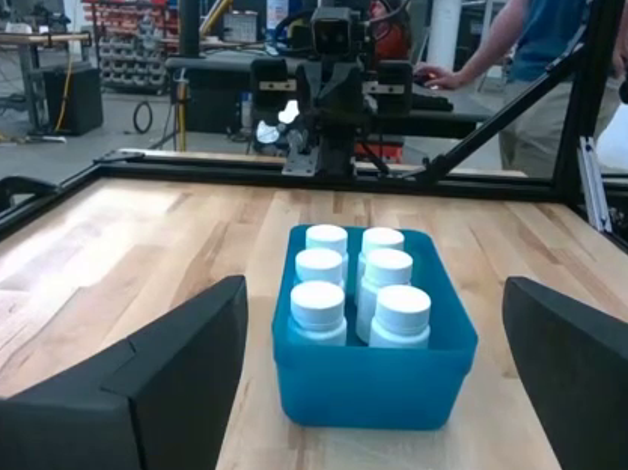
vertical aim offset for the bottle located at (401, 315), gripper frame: Down: 115 millimeters
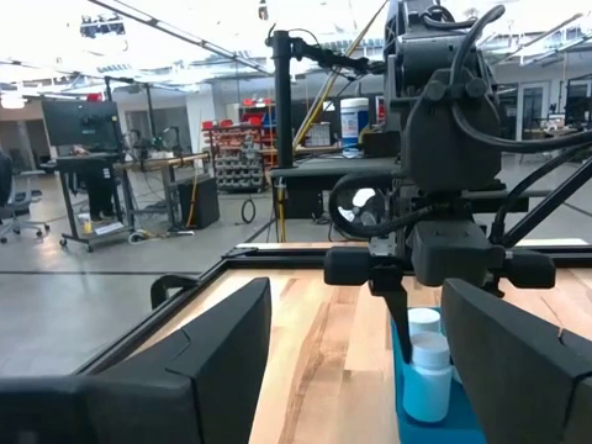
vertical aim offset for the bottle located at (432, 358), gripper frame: Down: 153 millimeters
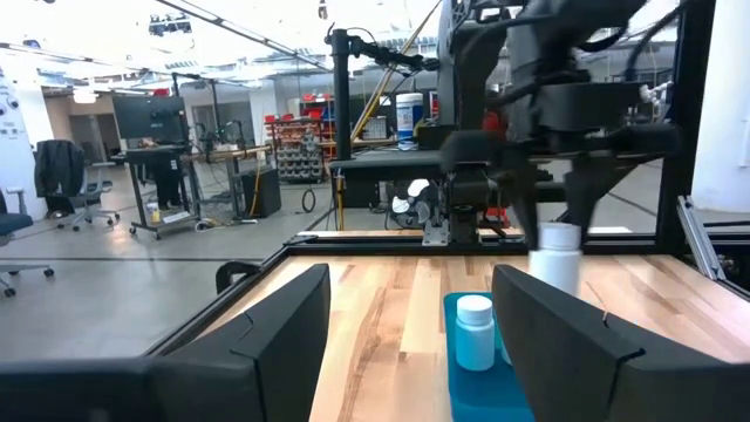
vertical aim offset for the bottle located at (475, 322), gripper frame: Down: 174 millimeters
